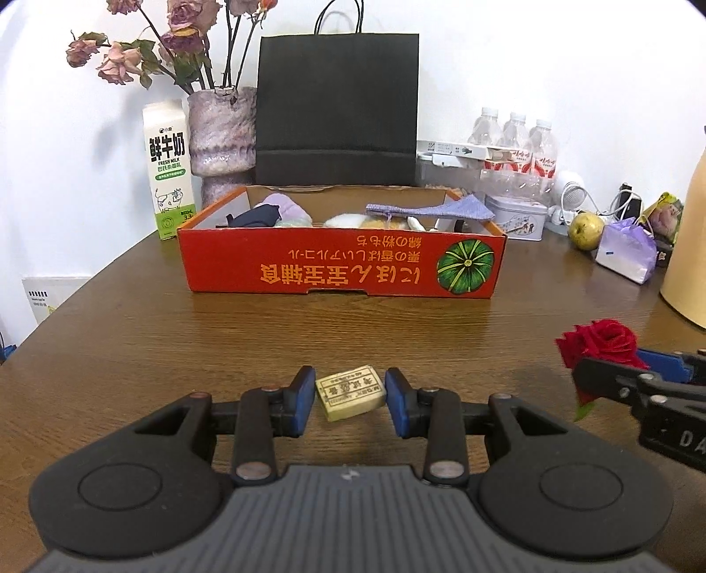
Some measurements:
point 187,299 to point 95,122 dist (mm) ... 626
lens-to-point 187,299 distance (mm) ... 316
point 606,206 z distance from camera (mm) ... 598
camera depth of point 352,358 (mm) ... 245
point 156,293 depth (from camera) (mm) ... 327
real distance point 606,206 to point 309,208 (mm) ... 691
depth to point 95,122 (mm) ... 517
